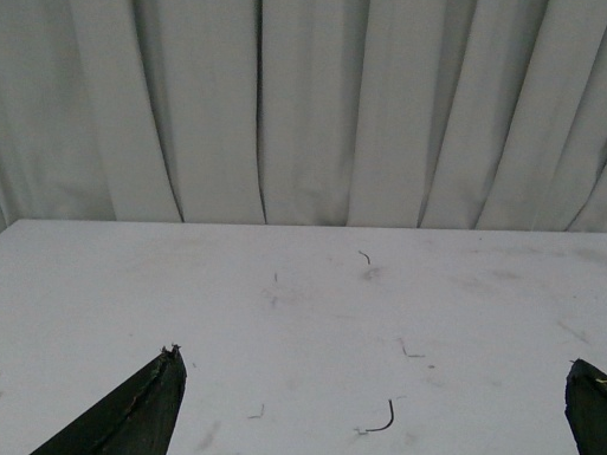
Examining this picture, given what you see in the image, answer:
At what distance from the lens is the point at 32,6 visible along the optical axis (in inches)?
22.29

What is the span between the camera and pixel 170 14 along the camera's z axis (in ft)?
1.802

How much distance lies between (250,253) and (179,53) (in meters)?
0.258

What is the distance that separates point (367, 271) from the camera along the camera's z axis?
60.1cm

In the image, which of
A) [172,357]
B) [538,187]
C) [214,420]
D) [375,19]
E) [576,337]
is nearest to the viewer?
[172,357]

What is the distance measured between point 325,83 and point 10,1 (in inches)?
14.48

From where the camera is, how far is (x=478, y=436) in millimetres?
378

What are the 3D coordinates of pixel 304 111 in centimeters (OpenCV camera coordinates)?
(0.2, -14.5, 60.4)

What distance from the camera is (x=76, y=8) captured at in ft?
1.797

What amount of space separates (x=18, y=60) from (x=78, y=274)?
0.268 metres

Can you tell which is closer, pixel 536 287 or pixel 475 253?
pixel 536 287

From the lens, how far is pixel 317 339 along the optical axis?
1.598 ft

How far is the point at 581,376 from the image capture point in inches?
3.55

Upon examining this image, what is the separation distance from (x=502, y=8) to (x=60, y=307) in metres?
0.600

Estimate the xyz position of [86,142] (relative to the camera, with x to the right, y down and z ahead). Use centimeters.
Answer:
(-29.4, -11.5, 66.2)

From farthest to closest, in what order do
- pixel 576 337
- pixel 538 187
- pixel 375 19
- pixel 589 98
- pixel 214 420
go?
pixel 538 187
pixel 589 98
pixel 375 19
pixel 576 337
pixel 214 420

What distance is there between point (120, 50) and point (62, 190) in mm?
248

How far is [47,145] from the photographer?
2.164 feet

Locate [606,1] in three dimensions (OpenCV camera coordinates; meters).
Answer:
(0.330, -0.246, 0.508)

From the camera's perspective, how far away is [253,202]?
683 mm

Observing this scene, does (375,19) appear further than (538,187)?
No

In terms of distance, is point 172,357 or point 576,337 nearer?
point 172,357

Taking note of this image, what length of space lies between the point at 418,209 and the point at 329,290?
0.669 ft
